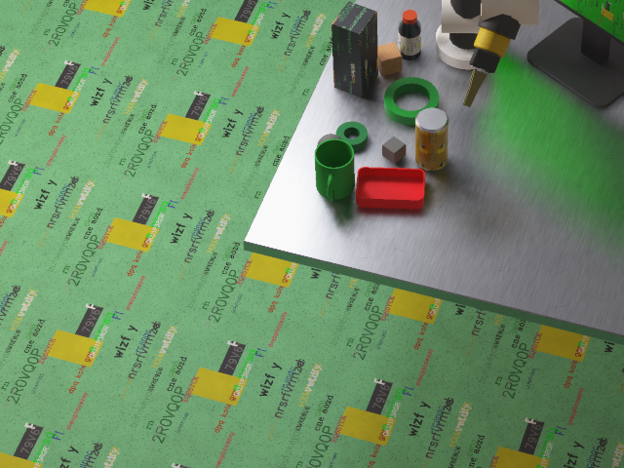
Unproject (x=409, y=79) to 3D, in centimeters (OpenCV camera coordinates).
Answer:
(20.1, -31.8, 474.4)

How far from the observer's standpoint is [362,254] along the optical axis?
4486 mm

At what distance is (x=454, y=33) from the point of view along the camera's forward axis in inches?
187.41

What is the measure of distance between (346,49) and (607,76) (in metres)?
0.549

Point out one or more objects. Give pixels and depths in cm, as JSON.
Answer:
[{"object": "block", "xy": [394, 149], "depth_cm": 461.2}, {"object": "bottle", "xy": [409, 36], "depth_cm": 475.7}]

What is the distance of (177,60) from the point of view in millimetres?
5752

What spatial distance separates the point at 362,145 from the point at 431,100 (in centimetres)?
17.7

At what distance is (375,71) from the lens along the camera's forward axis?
4.768m

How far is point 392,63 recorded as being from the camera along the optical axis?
4766mm

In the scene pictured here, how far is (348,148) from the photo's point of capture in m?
4.552

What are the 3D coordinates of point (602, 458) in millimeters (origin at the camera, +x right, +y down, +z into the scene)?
(624, 483, 4962)

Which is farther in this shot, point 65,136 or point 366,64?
point 65,136

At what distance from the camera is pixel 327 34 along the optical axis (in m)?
5.793

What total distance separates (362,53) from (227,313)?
2.805 feet

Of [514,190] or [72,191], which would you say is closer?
[514,190]

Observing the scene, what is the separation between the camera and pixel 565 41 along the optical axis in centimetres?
481.8

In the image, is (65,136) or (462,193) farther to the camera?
(65,136)

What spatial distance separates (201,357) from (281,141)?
0.663m
